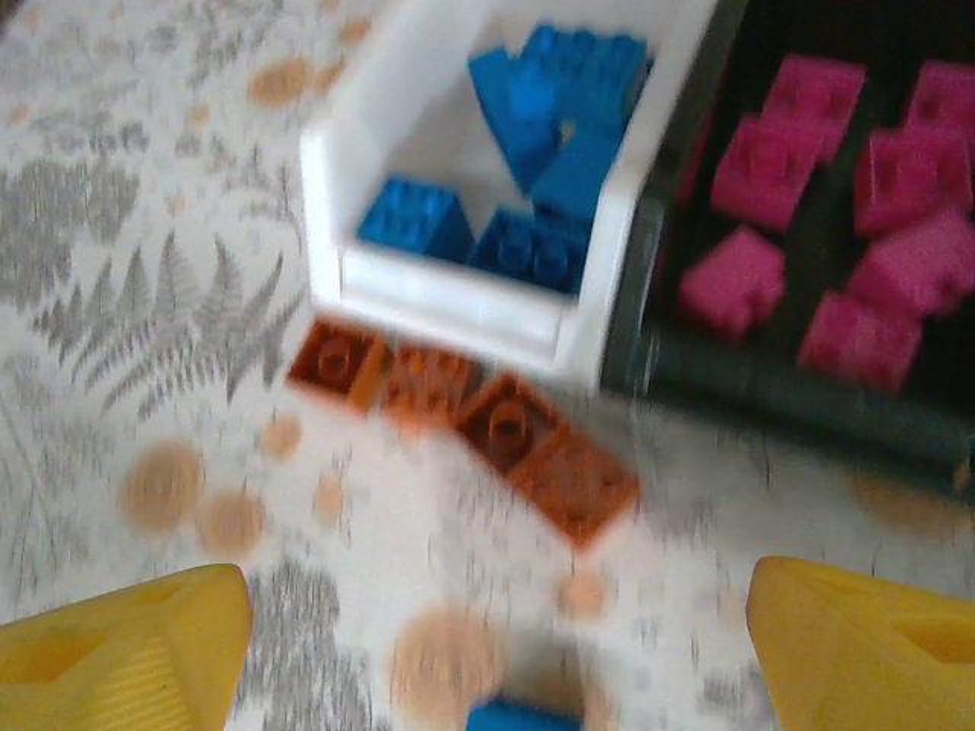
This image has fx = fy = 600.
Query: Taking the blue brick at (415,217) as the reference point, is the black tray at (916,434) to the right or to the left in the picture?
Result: Right
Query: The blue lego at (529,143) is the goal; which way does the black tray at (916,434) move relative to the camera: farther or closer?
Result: Farther
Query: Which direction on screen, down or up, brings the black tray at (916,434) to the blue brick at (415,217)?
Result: Up
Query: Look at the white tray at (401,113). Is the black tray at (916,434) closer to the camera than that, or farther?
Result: Closer
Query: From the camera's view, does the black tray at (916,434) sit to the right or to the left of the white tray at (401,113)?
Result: Right
